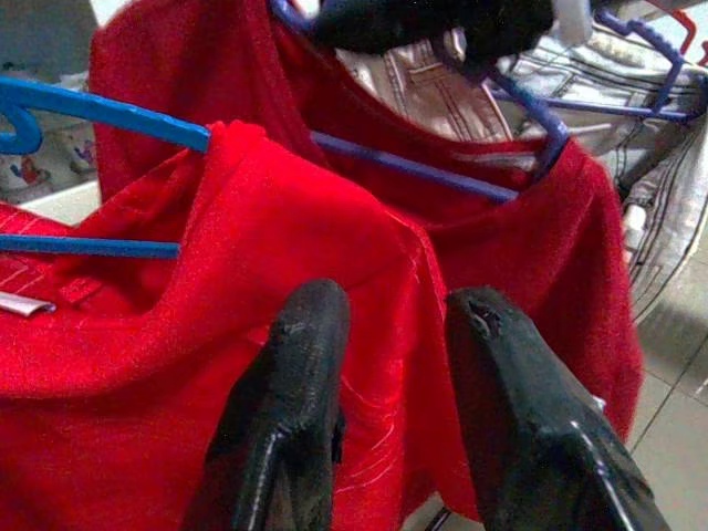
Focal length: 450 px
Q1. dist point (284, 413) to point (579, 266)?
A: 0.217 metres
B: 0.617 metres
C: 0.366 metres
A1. A

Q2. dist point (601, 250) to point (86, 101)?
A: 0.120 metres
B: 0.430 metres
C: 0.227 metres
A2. C

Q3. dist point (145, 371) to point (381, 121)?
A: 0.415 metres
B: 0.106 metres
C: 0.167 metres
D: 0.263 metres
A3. C

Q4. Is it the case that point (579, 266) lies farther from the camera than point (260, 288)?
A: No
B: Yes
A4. B

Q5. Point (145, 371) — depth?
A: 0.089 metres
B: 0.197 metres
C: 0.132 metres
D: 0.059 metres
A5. C

